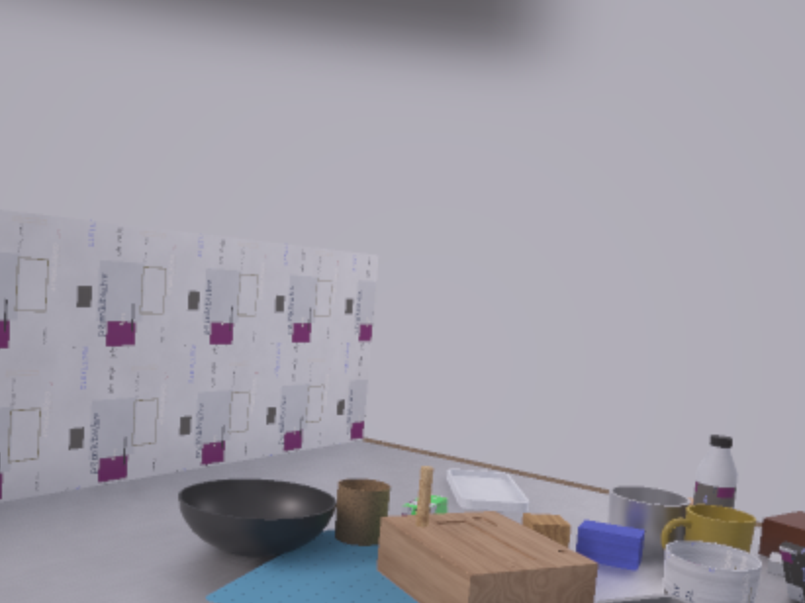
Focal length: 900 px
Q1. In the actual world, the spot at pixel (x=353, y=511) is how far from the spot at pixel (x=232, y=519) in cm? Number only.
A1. 18.2

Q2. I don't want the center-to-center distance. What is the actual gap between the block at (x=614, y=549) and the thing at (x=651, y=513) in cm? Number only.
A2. 2.8

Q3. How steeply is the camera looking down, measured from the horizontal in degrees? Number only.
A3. 2

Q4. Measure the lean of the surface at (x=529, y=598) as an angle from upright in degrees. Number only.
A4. 0

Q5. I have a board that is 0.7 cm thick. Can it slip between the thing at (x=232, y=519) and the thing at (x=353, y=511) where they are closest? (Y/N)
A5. Y

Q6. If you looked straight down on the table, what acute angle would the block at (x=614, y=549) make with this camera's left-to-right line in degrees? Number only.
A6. 22

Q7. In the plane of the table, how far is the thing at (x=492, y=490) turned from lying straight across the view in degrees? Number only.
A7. 87

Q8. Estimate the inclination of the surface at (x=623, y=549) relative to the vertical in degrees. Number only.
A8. 0

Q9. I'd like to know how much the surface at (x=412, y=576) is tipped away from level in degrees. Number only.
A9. 90

